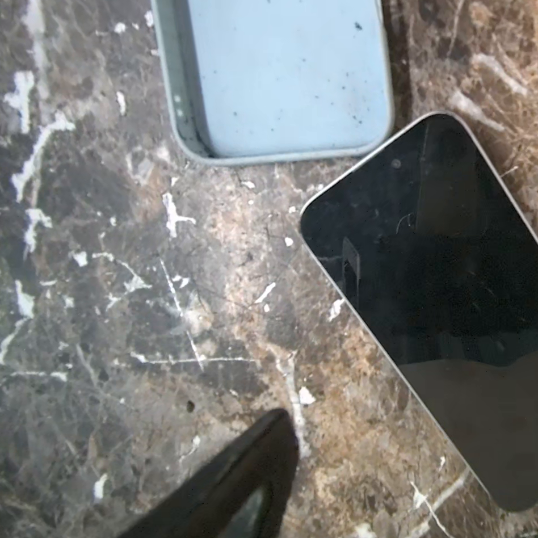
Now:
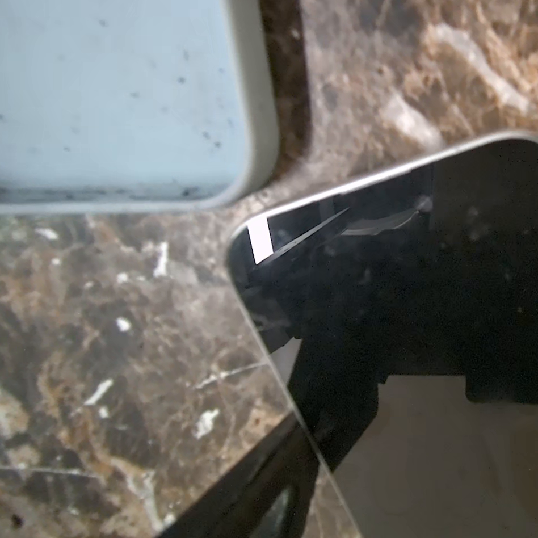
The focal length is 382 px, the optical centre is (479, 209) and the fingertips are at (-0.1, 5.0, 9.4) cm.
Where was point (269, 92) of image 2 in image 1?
[391, 91]
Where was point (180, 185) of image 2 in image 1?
[336, 146]
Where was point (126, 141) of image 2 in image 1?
[307, 123]
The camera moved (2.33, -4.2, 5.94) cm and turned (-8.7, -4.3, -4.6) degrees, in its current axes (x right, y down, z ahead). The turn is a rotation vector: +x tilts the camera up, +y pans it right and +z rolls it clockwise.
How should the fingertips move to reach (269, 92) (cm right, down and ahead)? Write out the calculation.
In image 1: (391, 91)
Lens distortion: small
With the camera's turn undone = (391, 91) rotated by (8.7, 4.3, 4.6) degrees = (429, 20)
Parallax in x = 429 − 269 = 160 px
Pixels from centre = 429 − 479 = -50 px
Depth = (focal length × move right − pixels from centre × move ahead) ÷ parallax = (382 × 2.33 − (-50) × 5.94) ÷ 160 = (890.06 − (-297)) ÷ 160 = 1187.06 ÷ 160 = 7.4 cm
Right of the camera = (x − centre x) × depth ÷ focal length = (269 − 479) × 7.4 ÷ 382 = -4.1 cm
Down from the camera = (y − centre y) × depth ÷ focal length = (92 − 209) × 7.4 ÷ 382 = -2.3 cm
Offset = (right, down, depth) − fingertips = (-4.1, -2.3, 7.4) − (-0.1, 5.0, 9.4) = (-4.0, -7.3, -2.0) cm
Would the fingertips close on that exact spot? no
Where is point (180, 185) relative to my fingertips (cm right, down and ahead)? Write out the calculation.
In image 1: (336, 146)
Lens distortion: small
With the camera's turn undone = (336, 146) rotated by (8.7, 4.3, 4.6) degrees = (371, 76)
Parallax in x = 371 − 180 = 191 px
Pixels from centre = 371 − 479 = -108 px
Depth = (focal length × move right − pixels from centre × move ahead) ÷ parallax = (382 × 2.33 − (-108) × 5.94) ÷ 191 = (890.06 − (-641.52)) ÷ 191 = 1531.58 ÷ 191 = 8.0 cm
Right of the camera = (x − centre x) × depth ÷ focal length = (180 − 479) × 8.0 ÷ 382 = -6.3 cm
Down from the camera = (y − centre y) × depth ÷ focal length = (185 − 209) × 8.0 ÷ 382 = -0.5 cm
Offset = (right, down, depth) − fingertips = (-6.3, -0.5, 8.0) − (-0.1, 5.0, 9.4) = (-6.2, -5.5, -1.4) cm
Would the fingertips close on that exact spot? no
